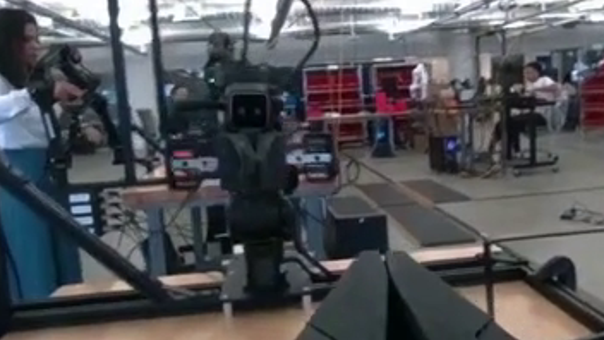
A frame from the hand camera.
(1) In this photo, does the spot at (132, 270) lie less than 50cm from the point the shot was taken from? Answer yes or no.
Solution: no
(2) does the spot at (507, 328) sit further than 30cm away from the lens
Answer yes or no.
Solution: yes
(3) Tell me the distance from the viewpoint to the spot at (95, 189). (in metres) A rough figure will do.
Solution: 2.20m
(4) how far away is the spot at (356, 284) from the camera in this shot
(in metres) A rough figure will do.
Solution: 0.09m
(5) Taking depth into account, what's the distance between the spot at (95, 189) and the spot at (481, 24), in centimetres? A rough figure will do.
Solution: 439cm
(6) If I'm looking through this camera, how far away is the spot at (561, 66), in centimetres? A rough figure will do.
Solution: 540cm
